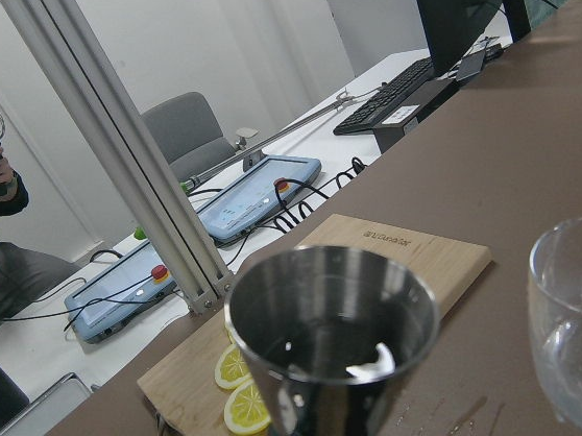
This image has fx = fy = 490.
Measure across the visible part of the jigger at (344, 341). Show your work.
Physical size ≈ 7.4 cm
Edge pixels: (235, 341), (434, 341)
Apparent size = 434 - 235 = 199 px
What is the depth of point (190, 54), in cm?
264.7
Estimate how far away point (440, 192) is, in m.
0.645
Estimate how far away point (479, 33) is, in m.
1.085
